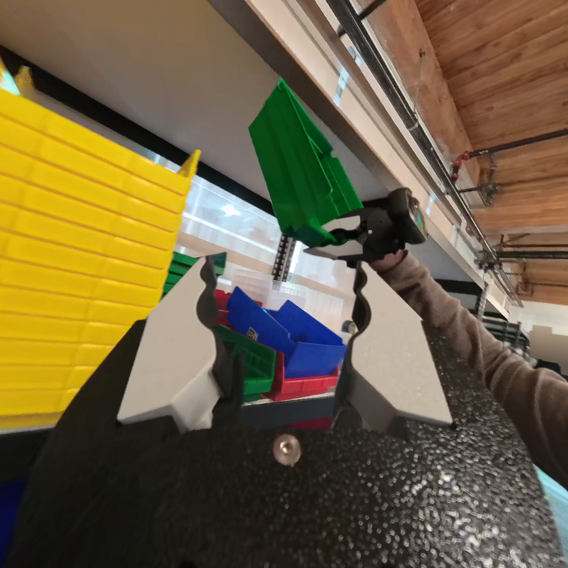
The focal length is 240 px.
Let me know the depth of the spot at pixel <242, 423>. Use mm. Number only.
454

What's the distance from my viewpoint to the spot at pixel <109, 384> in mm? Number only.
66

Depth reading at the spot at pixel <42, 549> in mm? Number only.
41

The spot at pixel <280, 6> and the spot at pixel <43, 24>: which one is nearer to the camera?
spot at pixel <43, 24>

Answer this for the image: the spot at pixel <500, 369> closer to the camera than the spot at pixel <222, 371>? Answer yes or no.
no

